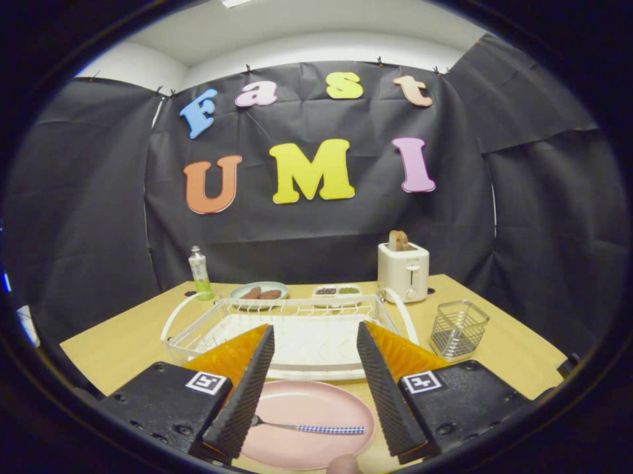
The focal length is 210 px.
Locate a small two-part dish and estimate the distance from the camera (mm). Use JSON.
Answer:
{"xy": [337, 291], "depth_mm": 693}

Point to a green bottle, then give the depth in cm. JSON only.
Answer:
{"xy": [199, 272], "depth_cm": 62.0}

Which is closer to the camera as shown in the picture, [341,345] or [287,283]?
[341,345]

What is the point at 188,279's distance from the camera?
91.9 cm

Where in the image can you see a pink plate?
(302, 401)

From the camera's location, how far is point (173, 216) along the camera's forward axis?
33.42 inches

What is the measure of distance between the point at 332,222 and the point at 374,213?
18.1cm

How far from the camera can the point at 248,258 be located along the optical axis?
89.1 cm

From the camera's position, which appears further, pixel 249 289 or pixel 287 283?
pixel 287 283

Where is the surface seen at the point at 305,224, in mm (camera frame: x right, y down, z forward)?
(-45, -61, 877)

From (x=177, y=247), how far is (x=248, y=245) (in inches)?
15.31

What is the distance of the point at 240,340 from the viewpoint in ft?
0.372

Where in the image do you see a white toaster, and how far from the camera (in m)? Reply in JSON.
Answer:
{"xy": [403, 271], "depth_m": 0.529}

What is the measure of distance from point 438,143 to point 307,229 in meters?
0.801

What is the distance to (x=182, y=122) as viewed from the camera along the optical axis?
83.5 centimetres

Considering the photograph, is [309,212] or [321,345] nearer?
[321,345]

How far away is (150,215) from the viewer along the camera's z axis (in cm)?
81.1

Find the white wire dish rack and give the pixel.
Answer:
[292, 309]

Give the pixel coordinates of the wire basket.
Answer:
(458, 328)

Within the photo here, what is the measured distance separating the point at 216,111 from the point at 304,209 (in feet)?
2.619

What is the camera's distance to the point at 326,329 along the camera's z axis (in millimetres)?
426

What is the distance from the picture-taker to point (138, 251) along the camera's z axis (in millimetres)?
739

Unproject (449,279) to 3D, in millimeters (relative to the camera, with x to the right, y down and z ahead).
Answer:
(498, 180, 669)
